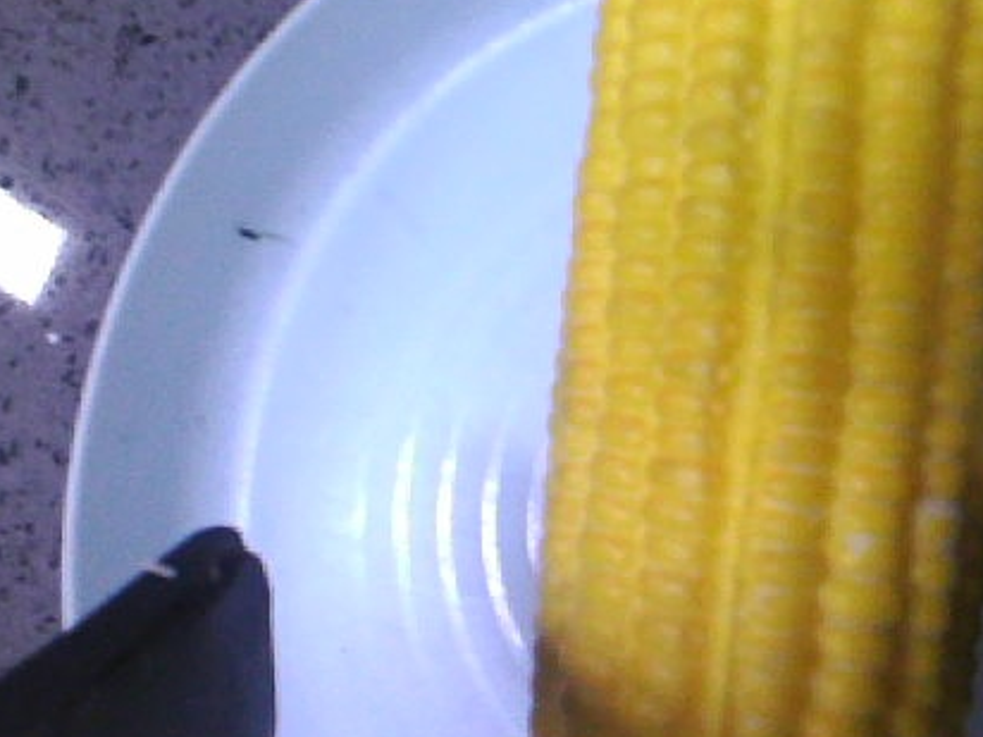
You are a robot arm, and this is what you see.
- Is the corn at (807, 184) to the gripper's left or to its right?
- right
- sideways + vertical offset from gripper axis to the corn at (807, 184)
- 1.5 centimetres right; 4.0 centimetres up
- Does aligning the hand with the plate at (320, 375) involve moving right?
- no
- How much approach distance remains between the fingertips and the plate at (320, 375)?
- 6.3 centimetres
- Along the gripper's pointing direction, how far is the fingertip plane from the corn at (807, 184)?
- 1.0 centimetres
